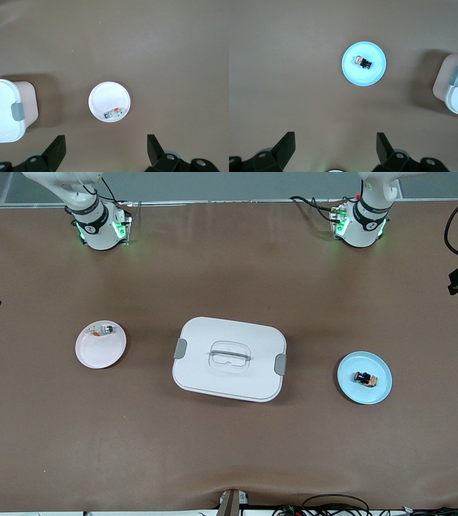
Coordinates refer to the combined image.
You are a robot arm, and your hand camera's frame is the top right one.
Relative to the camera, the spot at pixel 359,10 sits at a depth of 56.7 centimetres.
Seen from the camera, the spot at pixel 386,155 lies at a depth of 11.7 centimetres.
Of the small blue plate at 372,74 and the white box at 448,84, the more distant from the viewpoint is the small blue plate.
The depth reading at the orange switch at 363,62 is 57.0 centimetres.
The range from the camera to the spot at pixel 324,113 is 66.2 centimetres.
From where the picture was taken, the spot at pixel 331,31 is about 59.1 centimetres away.
